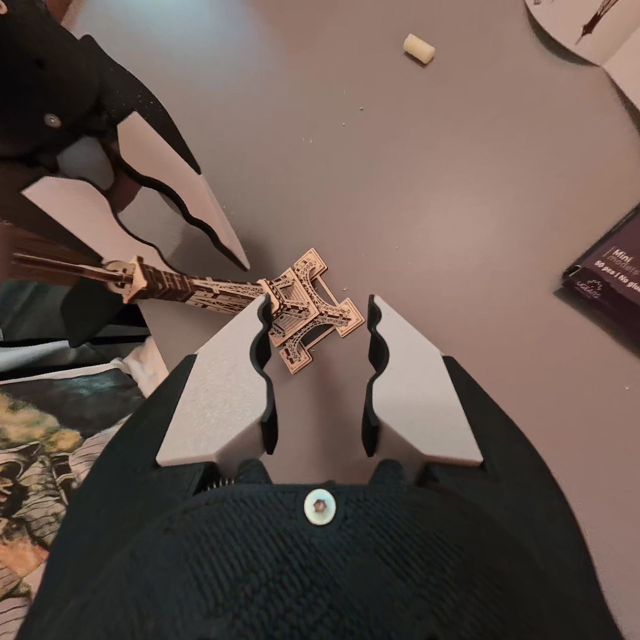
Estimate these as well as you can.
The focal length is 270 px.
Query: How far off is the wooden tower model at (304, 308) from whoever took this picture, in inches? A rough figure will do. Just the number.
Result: 8
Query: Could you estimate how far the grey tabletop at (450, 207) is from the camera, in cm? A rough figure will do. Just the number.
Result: 20
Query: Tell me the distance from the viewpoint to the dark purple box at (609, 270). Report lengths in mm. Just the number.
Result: 152
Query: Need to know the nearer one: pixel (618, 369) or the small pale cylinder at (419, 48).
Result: pixel (618, 369)
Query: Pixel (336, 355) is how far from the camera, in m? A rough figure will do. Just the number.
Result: 0.23
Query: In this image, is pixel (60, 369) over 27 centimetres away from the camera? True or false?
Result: true
